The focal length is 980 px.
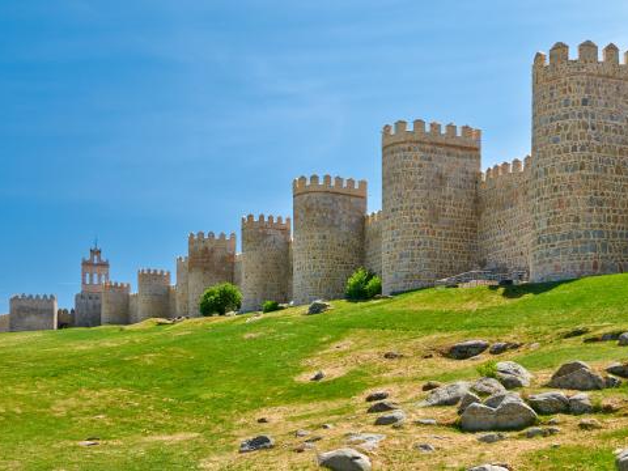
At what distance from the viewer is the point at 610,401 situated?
16.8 metres

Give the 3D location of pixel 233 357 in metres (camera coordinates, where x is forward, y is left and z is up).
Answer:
(31.14, 2.55, -3.88)

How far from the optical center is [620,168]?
34.5 metres

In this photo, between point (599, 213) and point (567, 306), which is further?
point (599, 213)

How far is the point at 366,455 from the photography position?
15.8 m

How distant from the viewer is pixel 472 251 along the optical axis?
153 feet

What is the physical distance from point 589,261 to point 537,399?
1736cm

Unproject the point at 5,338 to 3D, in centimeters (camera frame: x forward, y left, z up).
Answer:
(5820, 1818, -606)

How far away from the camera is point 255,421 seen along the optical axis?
2220cm

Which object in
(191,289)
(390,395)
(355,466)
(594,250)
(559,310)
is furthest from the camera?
(191,289)

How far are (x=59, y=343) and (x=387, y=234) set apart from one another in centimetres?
1633

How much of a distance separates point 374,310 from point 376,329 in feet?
13.0

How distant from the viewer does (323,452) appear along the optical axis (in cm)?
1661

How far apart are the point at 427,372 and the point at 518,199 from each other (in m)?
20.5

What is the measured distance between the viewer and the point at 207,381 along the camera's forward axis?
1101 inches

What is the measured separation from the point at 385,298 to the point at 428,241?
18.7ft

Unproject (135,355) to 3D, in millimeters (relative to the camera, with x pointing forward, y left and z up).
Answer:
(31705, 5750, -3856)

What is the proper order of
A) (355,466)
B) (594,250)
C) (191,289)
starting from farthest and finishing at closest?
(191,289) > (594,250) > (355,466)

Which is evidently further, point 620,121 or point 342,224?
point 342,224

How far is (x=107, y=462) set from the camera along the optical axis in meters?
18.8

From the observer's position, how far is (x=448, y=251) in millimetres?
46092

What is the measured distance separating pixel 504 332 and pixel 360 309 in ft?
38.4
